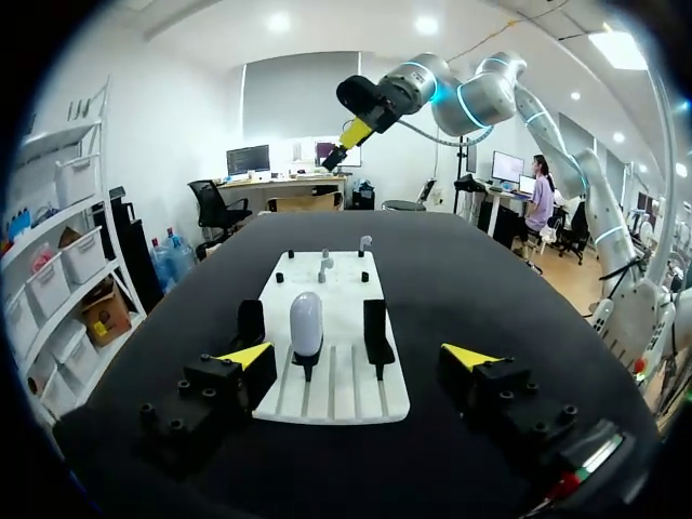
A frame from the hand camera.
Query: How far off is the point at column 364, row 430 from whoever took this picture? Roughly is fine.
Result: 13cm
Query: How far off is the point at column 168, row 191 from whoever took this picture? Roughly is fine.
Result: 160cm
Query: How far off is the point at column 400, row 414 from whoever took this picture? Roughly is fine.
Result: 14cm
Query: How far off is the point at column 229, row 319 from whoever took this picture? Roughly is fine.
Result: 24cm
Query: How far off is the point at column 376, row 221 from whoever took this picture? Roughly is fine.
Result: 61cm
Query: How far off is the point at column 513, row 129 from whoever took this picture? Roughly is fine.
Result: 222cm
